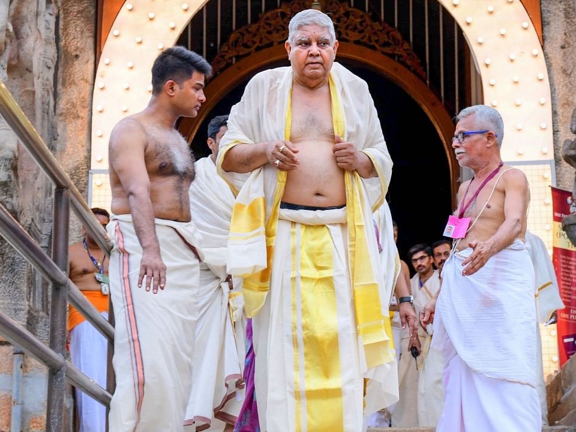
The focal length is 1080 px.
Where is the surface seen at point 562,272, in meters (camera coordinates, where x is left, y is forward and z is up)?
(-2.22, 8.72, -0.45)

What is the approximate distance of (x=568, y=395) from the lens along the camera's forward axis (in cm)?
775

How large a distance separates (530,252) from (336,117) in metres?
3.64

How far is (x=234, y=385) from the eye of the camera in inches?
247

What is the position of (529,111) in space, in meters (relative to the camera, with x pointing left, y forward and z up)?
(-2.06, 9.17, 0.89)

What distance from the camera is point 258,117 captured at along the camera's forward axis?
17.0 ft

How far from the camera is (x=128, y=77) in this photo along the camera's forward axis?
30.6ft

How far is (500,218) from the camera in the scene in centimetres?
591

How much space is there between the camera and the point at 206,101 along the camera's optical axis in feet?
37.1

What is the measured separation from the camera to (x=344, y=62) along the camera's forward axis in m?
12.5

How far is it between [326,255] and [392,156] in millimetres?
11104

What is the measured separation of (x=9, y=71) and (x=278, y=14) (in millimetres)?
4224

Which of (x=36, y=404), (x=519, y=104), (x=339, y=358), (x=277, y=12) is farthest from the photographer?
(x=277, y=12)

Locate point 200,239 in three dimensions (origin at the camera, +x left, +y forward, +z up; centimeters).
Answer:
(47, 580, -12)

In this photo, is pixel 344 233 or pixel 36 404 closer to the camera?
pixel 344 233

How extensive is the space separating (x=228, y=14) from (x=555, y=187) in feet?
18.1

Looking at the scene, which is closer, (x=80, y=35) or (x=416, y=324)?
(x=416, y=324)

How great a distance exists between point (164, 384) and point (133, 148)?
3.67 ft

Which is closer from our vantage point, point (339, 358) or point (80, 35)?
point (339, 358)

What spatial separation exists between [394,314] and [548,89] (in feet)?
7.70

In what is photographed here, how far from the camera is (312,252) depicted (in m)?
4.87

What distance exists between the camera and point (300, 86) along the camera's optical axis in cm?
512

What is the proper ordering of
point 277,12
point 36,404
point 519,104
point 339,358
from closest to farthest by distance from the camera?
point 339,358, point 36,404, point 519,104, point 277,12
